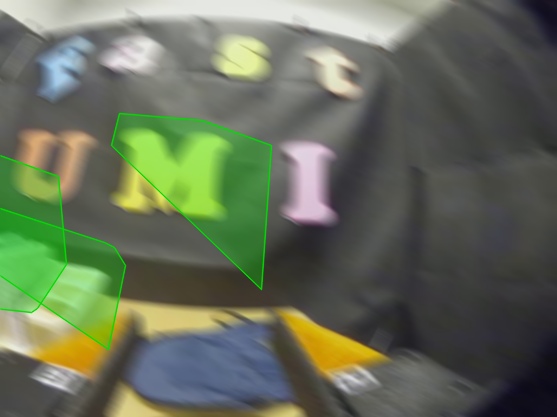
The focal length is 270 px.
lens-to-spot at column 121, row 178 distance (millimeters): 730
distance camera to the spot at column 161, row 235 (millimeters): 755
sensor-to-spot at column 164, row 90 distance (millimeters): 787
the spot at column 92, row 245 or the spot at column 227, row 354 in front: spot at column 227, row 354
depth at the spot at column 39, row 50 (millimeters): 588
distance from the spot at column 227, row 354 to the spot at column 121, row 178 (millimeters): 688
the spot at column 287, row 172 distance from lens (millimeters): 867
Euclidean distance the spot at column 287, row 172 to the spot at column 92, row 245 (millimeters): 717
